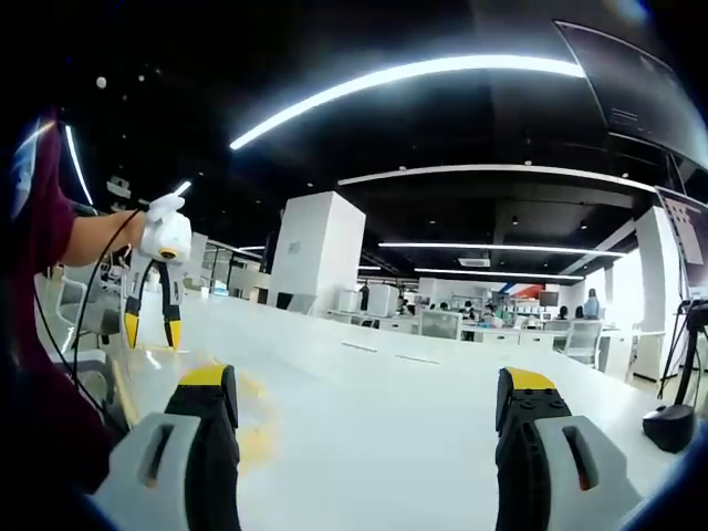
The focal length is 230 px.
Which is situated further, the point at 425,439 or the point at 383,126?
the point at 383,126

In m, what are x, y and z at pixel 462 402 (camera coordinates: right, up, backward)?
(0.132, -0.184, -0.268)

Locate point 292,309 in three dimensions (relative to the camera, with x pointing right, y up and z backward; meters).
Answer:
(-0.688, -0.364, -2.061)

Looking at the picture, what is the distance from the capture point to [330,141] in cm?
263.6

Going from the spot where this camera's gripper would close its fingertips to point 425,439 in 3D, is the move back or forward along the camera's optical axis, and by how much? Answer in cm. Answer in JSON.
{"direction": "forward", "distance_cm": 4.3}

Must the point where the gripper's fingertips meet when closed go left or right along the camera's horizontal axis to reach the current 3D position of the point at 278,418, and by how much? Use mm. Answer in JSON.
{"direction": "left", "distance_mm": 95}

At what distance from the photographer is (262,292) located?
3.895 meters

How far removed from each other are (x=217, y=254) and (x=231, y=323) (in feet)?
19.424

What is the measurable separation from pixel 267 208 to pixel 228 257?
2.282 m

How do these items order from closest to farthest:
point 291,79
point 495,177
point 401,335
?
1. point 401,335
2. point 291,79
3. point 495,177

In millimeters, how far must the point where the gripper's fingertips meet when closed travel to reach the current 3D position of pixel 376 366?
351

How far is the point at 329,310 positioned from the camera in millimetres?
3171

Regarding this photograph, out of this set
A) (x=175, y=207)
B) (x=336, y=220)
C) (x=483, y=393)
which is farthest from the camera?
(x=336, y=220)

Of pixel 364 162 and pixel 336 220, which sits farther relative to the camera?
pixel 336 220

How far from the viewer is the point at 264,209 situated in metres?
4.328

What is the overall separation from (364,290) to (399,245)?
199.4 cm

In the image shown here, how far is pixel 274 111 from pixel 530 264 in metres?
6.194

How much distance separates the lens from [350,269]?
12.506 ft

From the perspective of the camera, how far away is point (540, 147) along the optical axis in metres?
1.972

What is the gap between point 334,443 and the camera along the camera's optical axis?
0.506ft

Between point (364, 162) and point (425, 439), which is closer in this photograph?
point (425, 439)

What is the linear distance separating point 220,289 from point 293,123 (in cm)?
207.4

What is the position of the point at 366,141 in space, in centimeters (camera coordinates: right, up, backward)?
(-0.8, 160.1, -260.4)

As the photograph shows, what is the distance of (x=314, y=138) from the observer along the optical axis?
261.0 centimetres

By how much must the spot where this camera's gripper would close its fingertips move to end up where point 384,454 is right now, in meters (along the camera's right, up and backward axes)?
(0.002, -0.093, -0.017)

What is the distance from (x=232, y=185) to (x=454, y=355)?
4.382m

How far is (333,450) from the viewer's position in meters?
0.142
